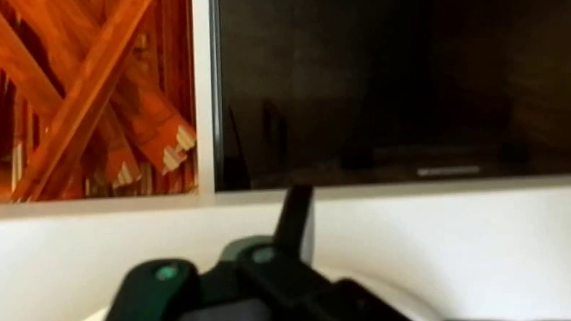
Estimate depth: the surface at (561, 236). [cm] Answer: 45.8 cm
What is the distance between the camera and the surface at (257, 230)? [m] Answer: 0.423 m
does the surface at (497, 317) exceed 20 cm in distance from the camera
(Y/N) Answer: Y
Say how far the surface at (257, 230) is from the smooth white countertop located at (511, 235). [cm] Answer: 22.4 cm
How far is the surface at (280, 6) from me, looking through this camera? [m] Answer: 1.225 m
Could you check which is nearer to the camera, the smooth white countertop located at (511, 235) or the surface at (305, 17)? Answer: the smooth white countertop located at (511, 235)
